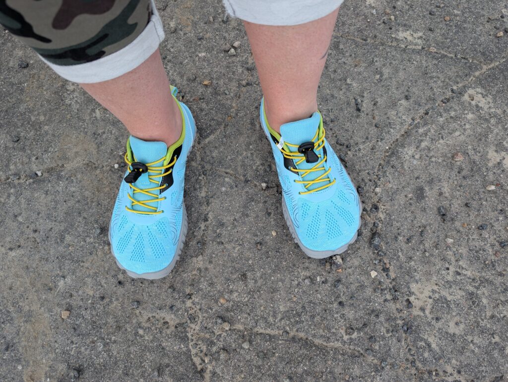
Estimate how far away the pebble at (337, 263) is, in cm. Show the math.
Opposite edges: (337, 255), (338, 272)
Physical size across the line of sight ≈ 2.2 cm
Apparent size = sqrt((338 - 337)^2 + (272 - 255)^2) = 17 px
Focal length ≈ 350 px
Distance from the camera = focal length * physical size / apparent size = 350 * 2.2 / 17 = 45.3 cm
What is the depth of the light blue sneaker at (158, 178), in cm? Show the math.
Opposite edges: (175, 97), (139, 278)
Physical size across the line of sight ≈ 24.2 cm
Apparent size = sqrt((175 - 139)^2 + (278 - 97)^2) = 185 px
Distance from the camera = focal length * physical size / apparent size = 350 * 24.2 / 185 = 45.8 cm
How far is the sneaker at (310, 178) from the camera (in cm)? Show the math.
Opposite edges: (262, 99), (343, 251)
Physical size across the line of sight ≈ 23.0 cm
Apparent size = sqrt((343 - 262)^2 + (251 - 99)^2) = 172 px
Distance from the camera = focal length * physical size / apparent size = 350 * 23.0 / 172 = 46.8 cm
